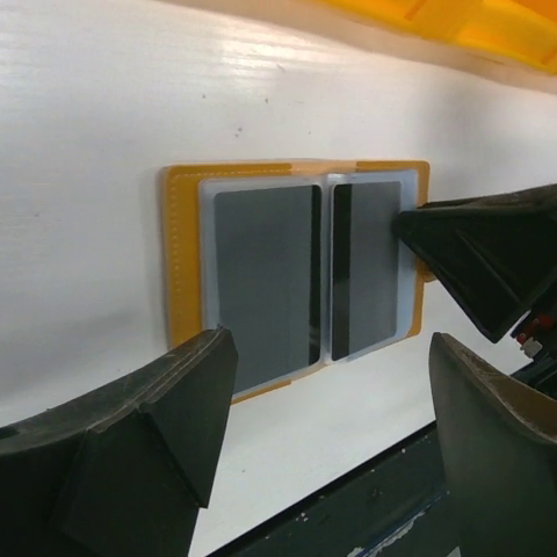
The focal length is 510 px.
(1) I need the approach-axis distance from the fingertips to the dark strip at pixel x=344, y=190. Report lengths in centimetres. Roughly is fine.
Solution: 10 centimetres
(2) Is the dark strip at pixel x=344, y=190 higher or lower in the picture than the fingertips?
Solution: higher
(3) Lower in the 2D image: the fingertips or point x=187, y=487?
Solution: point x=187, y=487
